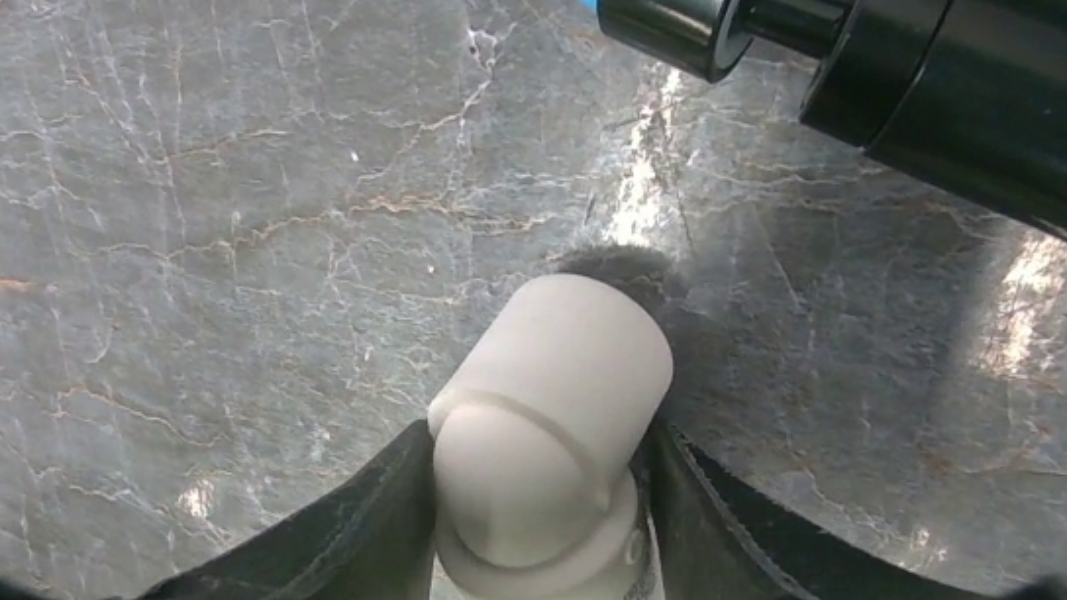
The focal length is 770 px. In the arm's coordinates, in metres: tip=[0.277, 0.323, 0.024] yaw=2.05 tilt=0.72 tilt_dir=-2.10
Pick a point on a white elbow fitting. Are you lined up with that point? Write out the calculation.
White elbow fitting: at (542, 418)
Going straight down, the gripper lands at: (547, 438)
Error right in the image ≈ 0.011 m
Error up in the image ≈ 0.015 m
Image right, in the arm's axes = (cos(yaw), sin(yaw)) = (cos(2.05), sin(2.05)) = (-0.461, 0.887)
Image up, in the arm's axes = (-sin(yaw), cos(yaw)) = (-0.887, -0.461)
Move = error right · image right + error up · image up = 0.011 · (-0.461, 0.887) + 0.015 · (-0.887, -0.461) = (-0.018, 0.003) m
Goal = tip + move = (0.277, 0.323) + (-0.018, 0.003) = (0.259, 0.326) m
Distance to move = √((-0.018)² + 0.003²) = 0.018 m
Lined up (within 0.02 m)? 0.018 < 0.02, so yes
